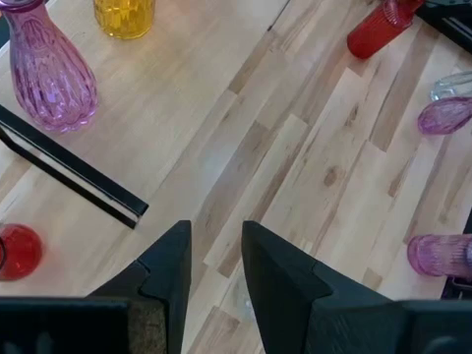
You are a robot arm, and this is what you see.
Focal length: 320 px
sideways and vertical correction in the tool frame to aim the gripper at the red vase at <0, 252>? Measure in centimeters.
left 20.0 cm, down 11.9 cm

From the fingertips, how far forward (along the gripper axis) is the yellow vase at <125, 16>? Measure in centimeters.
24.1 cm

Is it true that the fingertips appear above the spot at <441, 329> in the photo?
yes

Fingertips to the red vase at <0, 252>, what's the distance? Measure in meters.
0.289 m

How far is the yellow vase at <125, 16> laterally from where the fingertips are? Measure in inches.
left 2.9 in

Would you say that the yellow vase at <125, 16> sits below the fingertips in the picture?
no

